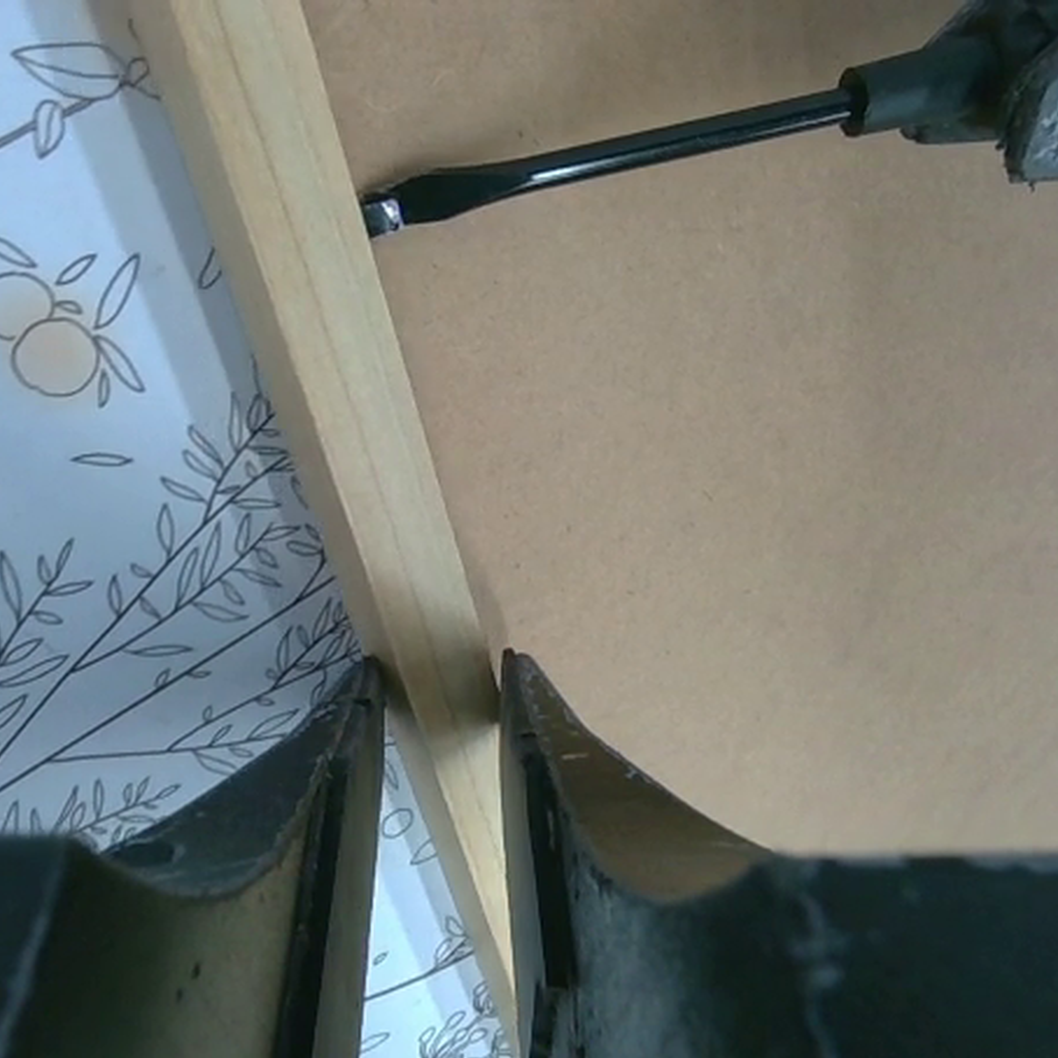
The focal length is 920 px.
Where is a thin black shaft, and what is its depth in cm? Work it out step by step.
Position in the image: (448, 192)
Edges: (364, 213), (848, 95)
Span in the image = √((848 − 364)² + (213 − 95)²) = 498 px
True span ≈ 7.2 cm
Depth = focal length × true span ÷ span in the image = 920 × 7.2 ÷ 498 = 13.3 cm
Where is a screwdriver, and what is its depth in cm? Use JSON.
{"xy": [944, 82], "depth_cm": 12.8}
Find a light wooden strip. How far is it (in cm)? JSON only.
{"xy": [236, 71], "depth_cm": 10.6}
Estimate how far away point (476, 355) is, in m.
0.140
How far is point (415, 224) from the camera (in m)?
0.129
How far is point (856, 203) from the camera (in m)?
0.172
